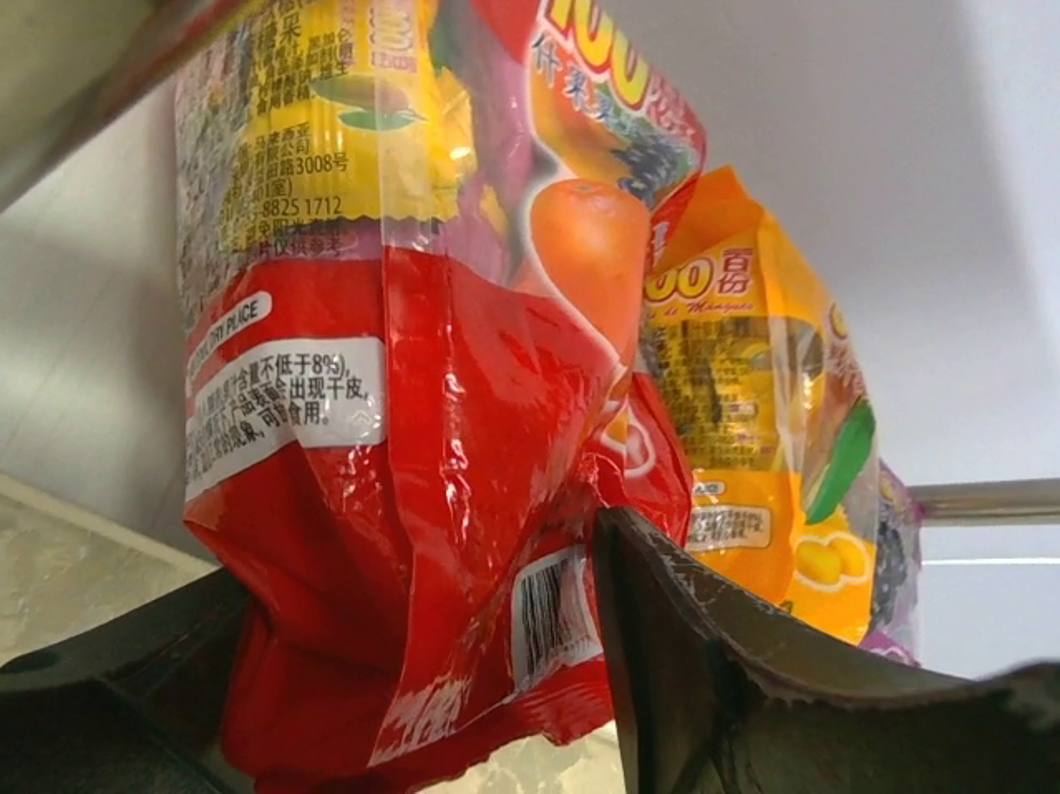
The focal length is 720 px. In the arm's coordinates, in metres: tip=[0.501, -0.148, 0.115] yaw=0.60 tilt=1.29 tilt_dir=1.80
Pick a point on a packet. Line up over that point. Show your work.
Packet: pixel (428, 413)
Going straight down, the gripper lands at: (472, 523)
Gap right in the picture ≈ -0.053 m
Gap up in the picture ≈ 0.006 m
Picture right, in the arm's axes = (cos(yaw), sin(yaw)) = (cos(0.60), sin(0.60)) = (0.825, 0.565)
Picture up, in the arm's axes = (-sin(yaw), cos(yaw)) = (-0.565, 0.825)
Move = gap right · picture right + gap up · picture up = -0.053 · (0.825, 0.565) + 0.006 · (-0.565, 0.825) = (-0.047, -0.025) m
New position = tip + move = (0.501, -0.148) + (-0.047, -0.025) = (0.454, -0.173) m
Length of the move = √((-0.047)² + (-0.025)²) = 0.053 m
Lined up before the move (within 0.02 m)? 0.053 ≥ 0.02, so no
